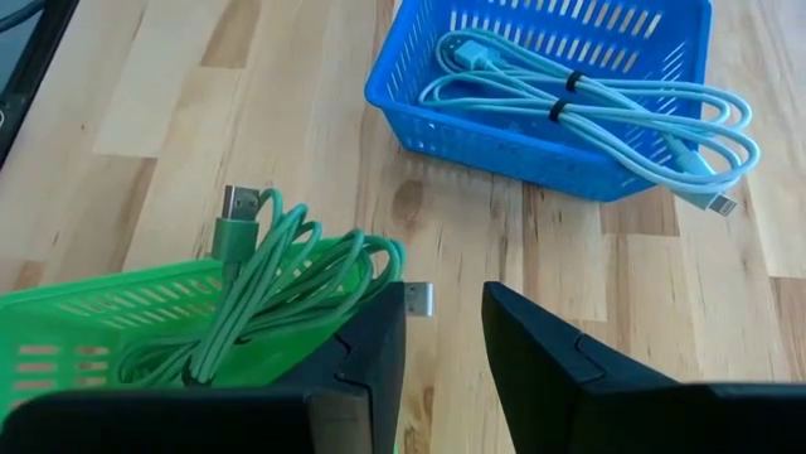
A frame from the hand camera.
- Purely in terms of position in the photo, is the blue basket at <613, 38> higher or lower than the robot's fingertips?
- higher
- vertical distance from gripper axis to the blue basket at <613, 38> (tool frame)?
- up by 0.077 meters
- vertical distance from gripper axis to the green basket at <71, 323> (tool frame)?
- down by 0.049 meters
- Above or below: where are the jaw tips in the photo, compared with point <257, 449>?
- above
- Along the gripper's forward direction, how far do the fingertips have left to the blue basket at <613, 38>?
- 0.170 meters
